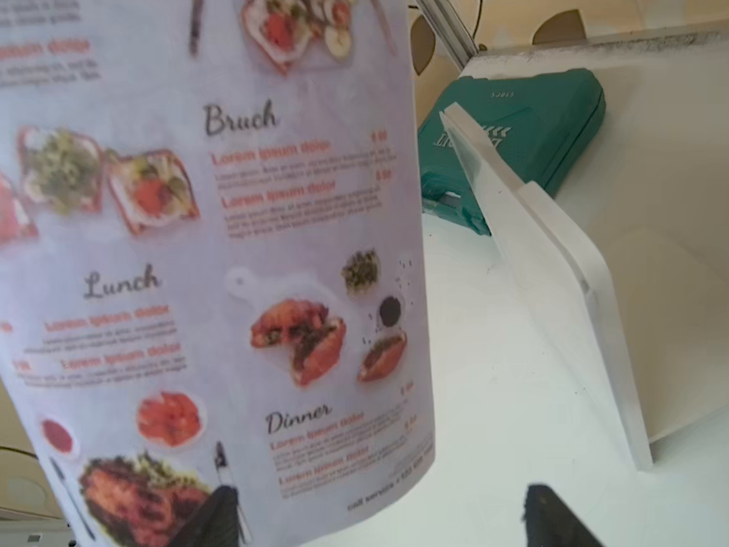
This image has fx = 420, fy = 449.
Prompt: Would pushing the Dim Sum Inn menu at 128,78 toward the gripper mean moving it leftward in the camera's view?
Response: no

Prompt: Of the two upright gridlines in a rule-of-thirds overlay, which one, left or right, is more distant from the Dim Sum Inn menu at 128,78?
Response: right

